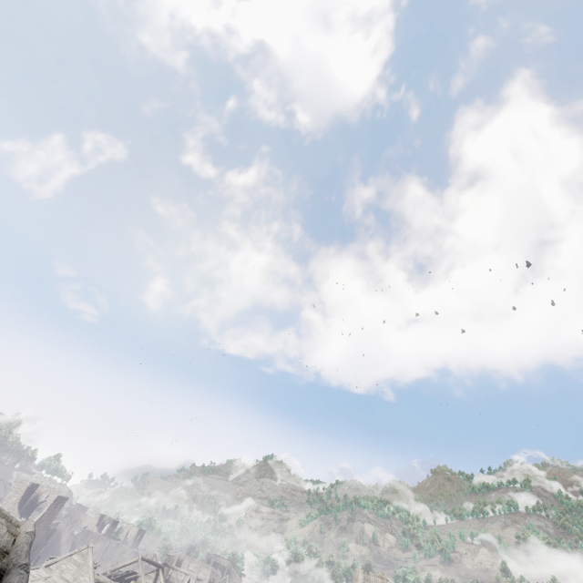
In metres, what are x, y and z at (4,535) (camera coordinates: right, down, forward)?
(-10.36, 8.78, 10.51)

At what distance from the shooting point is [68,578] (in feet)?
98.1

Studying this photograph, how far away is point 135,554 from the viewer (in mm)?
70812

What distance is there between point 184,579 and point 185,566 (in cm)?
316

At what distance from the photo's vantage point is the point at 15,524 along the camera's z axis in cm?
1246

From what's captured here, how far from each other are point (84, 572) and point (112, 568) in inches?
394

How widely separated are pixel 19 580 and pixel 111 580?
44.7 meters

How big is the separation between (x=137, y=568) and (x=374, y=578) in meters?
72.5

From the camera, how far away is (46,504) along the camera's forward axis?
48.5 metres

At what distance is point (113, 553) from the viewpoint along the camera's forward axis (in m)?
70.2

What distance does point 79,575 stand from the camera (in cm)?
2988

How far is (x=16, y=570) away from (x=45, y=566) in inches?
1498

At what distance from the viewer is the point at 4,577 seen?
24.6 ft

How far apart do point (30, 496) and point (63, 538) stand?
980 inches

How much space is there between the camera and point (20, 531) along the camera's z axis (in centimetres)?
1145

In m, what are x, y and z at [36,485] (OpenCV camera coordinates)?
(-43.10, 32.92, 49.34)

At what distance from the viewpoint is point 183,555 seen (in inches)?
2427

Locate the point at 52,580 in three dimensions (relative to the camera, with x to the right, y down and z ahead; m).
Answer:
(-24.25, 29.33, 29.56)
